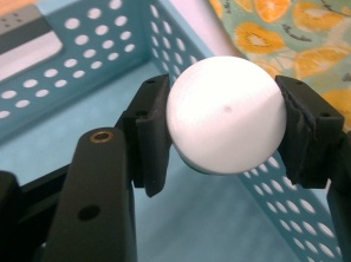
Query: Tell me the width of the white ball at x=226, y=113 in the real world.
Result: 39 mm
